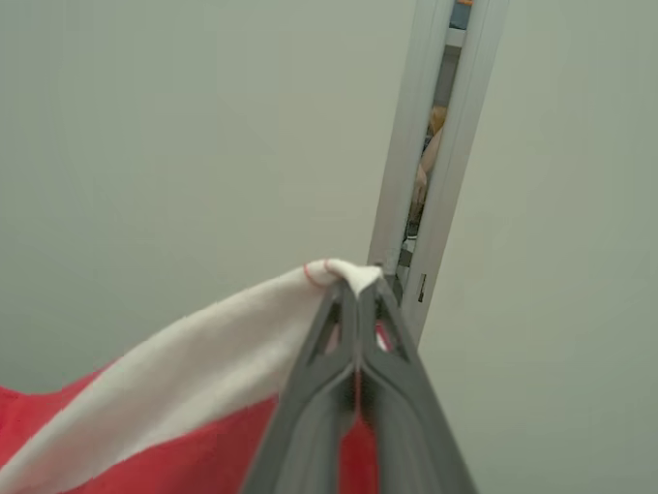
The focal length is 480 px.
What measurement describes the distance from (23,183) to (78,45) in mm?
201

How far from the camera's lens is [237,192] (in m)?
0.580

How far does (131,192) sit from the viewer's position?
1.992 ft

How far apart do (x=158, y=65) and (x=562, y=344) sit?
0.573m

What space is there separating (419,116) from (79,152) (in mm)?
424

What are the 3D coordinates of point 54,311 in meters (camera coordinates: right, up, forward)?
(-0.393, -0.093, 0.684)

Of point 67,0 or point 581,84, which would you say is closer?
point 581,84

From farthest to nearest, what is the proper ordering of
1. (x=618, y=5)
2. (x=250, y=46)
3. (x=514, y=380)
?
(x=514, y=380), (x=250, y=46), (x=618, y=5)

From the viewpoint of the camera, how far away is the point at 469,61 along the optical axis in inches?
19.26

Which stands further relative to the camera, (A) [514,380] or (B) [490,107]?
(A) [514,380]

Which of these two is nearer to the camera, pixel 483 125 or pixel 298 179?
pixel 483 125

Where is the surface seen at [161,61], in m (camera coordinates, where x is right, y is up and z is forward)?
(-0.194, 0.214, 0.555)

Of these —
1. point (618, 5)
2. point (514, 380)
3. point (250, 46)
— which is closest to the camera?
point (618, 5)

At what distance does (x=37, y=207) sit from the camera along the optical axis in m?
0.642

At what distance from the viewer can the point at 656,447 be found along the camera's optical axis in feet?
1.816

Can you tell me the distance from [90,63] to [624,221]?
63.5 cm

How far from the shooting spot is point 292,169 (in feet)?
1.835

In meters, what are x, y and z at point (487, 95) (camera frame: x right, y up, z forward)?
(0.166, 0.158, 0.494)

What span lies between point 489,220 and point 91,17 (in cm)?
51.5

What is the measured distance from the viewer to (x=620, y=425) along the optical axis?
21.93 inches

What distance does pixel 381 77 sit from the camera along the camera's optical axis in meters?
0.511

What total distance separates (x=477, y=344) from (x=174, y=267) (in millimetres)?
396

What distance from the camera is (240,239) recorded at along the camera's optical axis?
0.596 metres
